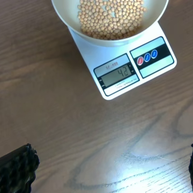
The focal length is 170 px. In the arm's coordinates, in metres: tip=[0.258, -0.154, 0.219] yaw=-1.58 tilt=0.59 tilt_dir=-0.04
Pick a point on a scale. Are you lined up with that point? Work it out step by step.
Scale: at (160, 60)
Spot straight below the gripper: (112, 131)
Error right in the image ≈ 0.087 m
Error up in the image ≈ 0.128 m
Image right, in the arm's axes = (cos(yaw), sin(yaw)) = (cos(-1.58), sin(-1.58)) = (-0.009, -1.000)
Image up, in the arm's axes = (-sin(yaw), cos(yaw)) = (1.000, -0.009)
Move = error right × image right + error up × image up = 0.087 × (-0.009, -1.000) + 0.128 × (1.000, -0.009) = (0.127, -0.088) m
Target = tip + move = (0.258, -0.154) + (0.127, -0.088) = (0.385, -0.242) m
Distance to move = √(0.127² + (-0.088)²) = 0.155 m
Lined up (within 0.02 m)? 0.155 ≥ 0.02, so no
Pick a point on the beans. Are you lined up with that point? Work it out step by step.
Beans: at (111, 15)
Spot straight below the gripper: (112, 131)
Error right in the image ≈ -0.003 m
Error up in the image ≈ 0.194 m
Image right, in the arm's axes = (cos(yaw), sin(yaw)) = (cos(-1.58), sin(-1.58)) = (-0.009, -1.000)
Image up, in the arm's axes = (-sin(yaw), cos(yaw)) = (1.000, -0.009)
Move = error right × image right + error up × image up = -0.003 × (-0.009, -1.000) + 0.194 × (1.000, -0.009) = (0.194, 0.001) m
Target = tip + move = (0.258, -0.154) + (0.194, 0.001) = (0.452, -0.153) m
Distance to move = √(0.194² + 0.001²) = 0.194 m
Lined up (within 0.02 m)? 0.194 ≥ 0.02, so no
